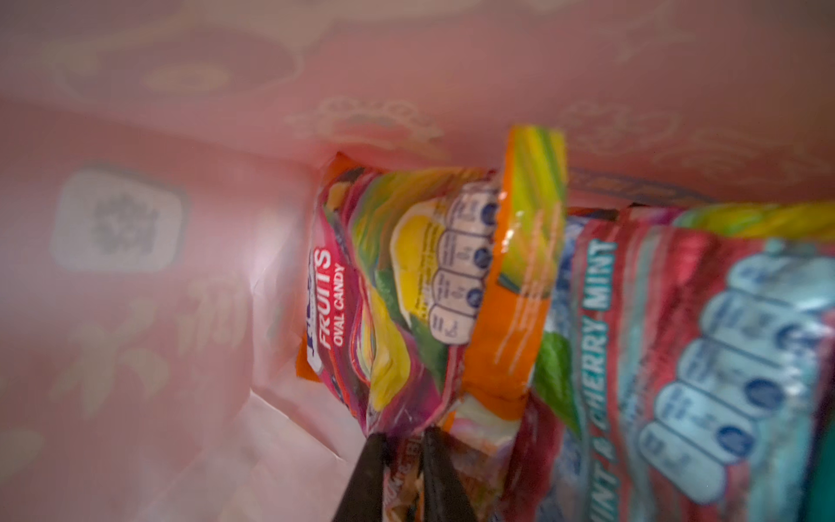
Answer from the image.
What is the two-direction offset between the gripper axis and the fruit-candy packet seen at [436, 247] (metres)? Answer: right 0.010 and up 0.060
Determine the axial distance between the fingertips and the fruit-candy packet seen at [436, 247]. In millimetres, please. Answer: 12
